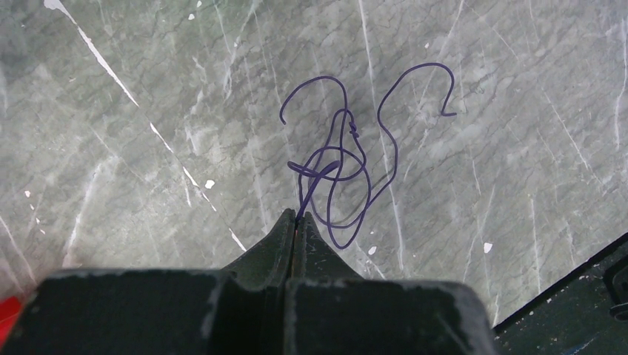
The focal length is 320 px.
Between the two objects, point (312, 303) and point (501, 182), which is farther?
point (501, 182)

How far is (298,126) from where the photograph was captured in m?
0.248

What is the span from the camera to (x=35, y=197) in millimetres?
229

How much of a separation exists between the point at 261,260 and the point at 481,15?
27.4 cm

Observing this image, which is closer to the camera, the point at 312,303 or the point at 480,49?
the point at 312,303

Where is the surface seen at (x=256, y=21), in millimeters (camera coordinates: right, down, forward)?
(-42, -116, 234)

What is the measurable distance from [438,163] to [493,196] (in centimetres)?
6.1

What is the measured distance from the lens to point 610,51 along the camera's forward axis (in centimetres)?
27.4

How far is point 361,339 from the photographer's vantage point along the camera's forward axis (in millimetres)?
30

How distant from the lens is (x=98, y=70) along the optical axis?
22.4cm

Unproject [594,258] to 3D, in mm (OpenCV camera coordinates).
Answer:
(274, 77, 308)

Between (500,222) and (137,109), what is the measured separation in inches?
12.25

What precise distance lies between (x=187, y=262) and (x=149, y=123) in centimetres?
11.0

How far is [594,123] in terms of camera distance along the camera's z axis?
0.281m

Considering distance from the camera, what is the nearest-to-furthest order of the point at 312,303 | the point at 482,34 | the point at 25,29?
the point at 312,303 < the point at 25,29 < the point at 482,34

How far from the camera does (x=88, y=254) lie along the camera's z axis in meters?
0.240

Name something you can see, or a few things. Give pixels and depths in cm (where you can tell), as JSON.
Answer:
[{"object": "grey marbled table", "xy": [518, 186], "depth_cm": 27.9}, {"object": "thin purple wire", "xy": [336, 158]}]

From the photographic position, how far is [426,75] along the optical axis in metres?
0.255
